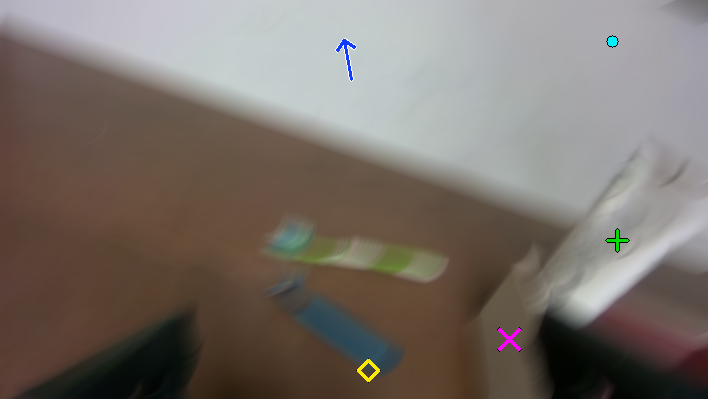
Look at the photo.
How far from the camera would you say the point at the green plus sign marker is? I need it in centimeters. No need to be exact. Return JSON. {"estimate_cm": 24}
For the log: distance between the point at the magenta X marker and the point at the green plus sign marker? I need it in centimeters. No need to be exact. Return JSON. {"estimate_cm": 11}
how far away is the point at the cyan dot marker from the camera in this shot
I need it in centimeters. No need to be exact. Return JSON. {"estimate_cm": 52}
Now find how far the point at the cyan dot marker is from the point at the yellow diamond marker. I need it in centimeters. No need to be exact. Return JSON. {"estimate_cm": 57}
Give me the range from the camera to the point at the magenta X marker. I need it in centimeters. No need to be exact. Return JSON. {"estimate_cm": 28}
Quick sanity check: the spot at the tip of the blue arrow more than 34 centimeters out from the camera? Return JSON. {"estimate": true}
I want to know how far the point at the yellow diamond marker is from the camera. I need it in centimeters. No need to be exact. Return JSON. {"estimate_cm": 27}
